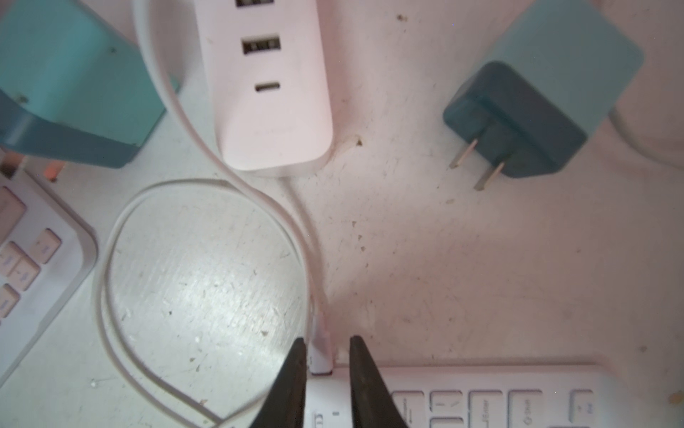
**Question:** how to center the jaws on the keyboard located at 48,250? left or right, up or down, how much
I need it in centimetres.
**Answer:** 13.2 cm to the left, 2.4 cm up

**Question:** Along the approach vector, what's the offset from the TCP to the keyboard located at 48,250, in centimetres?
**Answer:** about 2.8 cm

